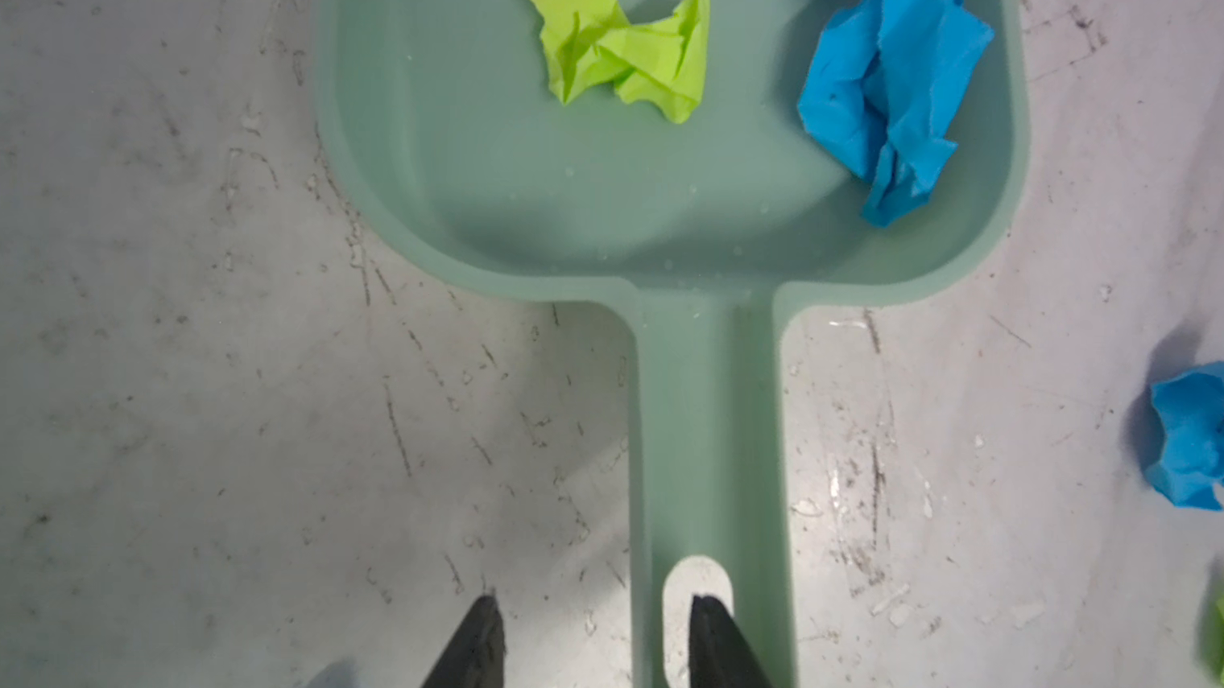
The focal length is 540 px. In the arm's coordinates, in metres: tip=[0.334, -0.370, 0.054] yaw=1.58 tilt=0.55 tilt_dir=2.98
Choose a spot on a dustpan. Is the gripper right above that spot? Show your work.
Dustpan: pixel (480, 140)
Where the gripper would land: (582, 568)
Error right in the image ≈ -0.024 m
Error up in the image ≈ 0.092 m
Image right, in the arm's axes = (cos(yaw), sin(yaw)) = (cos(1.58), sin(1.58)) = (-0.009, 1.000)
Image up, in the arm's axes = (-sin(yaw), cos(yaw)) = (-1.000, -0.009)
Move = error right × image right + error up × image up = -0.024 × (-0.009, 1.000) + 0.092 × (-1.000, -0.009) = (-0.092, -0.025) m
New position = tip + move = (0.334, -0.370) + (-0.092, -0.025) = (0.242, -0.395) m
Length of the move = √((-0.092)² + (-0.025)²) = 0.095 m
Lined up (within 0.02 m)? 0.095 ≥ 0.02, so no
